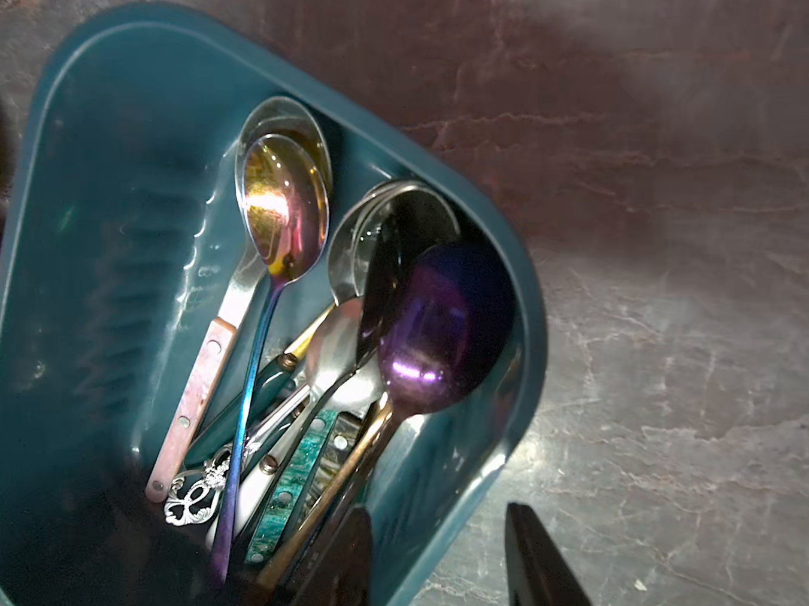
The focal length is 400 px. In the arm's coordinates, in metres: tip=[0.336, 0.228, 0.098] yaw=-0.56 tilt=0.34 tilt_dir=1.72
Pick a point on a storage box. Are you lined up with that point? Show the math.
Storage box: at (105, 275)
Spot straight below the gripper: (455, 478)
Error right in the image ≈ -0.147 m
Error up in the image ≈ 0.044 m
Image right, in the arm's axes = (cos(yaw), sin(yaw)) = (cos(-0.56), sin(-0.56)) = (0.847, -0.531)
Image up, in the arm's axes = (-sin(yaw), cos(yaw)) = (0.531, 0.847)
Move = error right × image right + error up × image up = -0.147 × (0.847, -0.531) + 0.044 × (0.531, 0.847) = (-0.101, 0.115) m
Target = tip + move = (0.336, 0.228) + (-0.101, 0.115) = (0.235, 0.343) m
Distance to move = √((-0.101)² + 0.115²) = 0.153 m
Lined up (within 0.02 m)? 0.153 ≥ 0.02, so no
